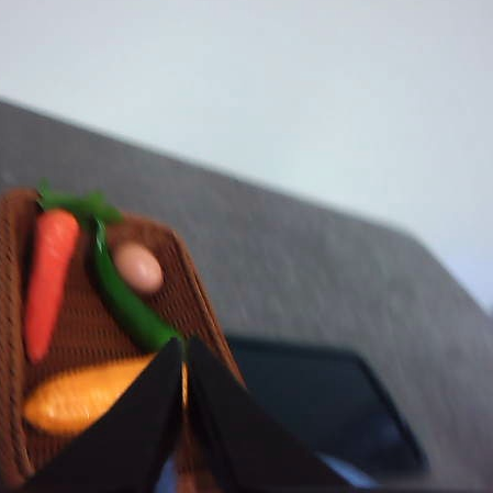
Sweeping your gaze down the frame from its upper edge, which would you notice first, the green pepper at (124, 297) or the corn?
The green pepper.
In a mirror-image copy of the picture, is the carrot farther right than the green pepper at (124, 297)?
Yes.
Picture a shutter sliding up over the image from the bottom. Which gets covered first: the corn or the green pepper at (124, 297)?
The corn.
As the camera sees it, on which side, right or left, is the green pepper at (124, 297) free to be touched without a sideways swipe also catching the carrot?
Right.
